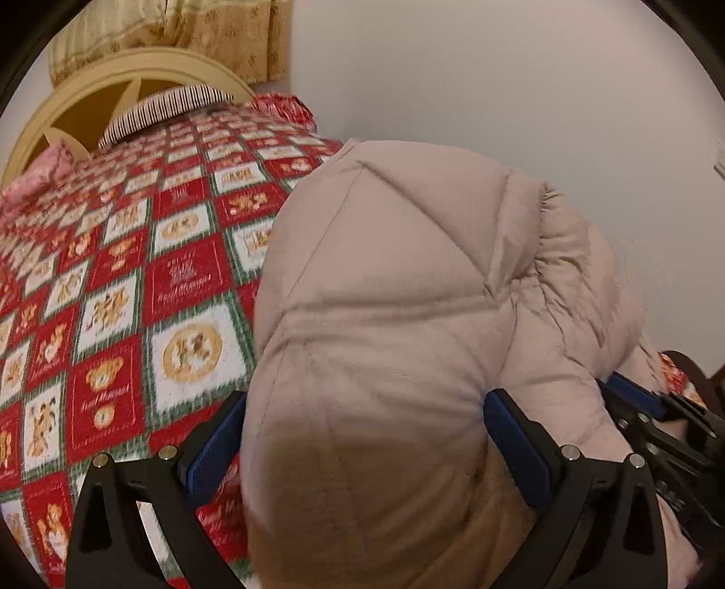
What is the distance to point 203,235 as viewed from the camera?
25.1 cm

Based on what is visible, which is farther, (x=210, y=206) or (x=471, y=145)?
(x=471, y=145)

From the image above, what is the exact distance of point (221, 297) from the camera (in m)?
0.20

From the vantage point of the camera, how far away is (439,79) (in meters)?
0.89

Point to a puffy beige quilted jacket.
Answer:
(408, 280)

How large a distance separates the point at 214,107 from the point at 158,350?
47.59 inches

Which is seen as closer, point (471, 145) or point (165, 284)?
point (165, 284)

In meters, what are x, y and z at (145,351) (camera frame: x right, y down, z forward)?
(-0.165, 0.030, 0.160)

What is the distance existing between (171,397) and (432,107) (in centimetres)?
140.0

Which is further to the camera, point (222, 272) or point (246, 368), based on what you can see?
point (222, 272)

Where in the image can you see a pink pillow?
[31, 171]

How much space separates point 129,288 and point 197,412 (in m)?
0.16

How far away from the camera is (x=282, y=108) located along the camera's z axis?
1.06 meters

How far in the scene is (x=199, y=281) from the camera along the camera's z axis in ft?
0.69

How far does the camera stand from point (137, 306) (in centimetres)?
18.5

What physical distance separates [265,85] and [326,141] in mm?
1176

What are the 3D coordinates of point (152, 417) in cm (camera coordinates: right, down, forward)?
(-13.7, 6.8, 13.0)

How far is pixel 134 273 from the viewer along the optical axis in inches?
8.24

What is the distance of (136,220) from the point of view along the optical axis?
0.27 metres
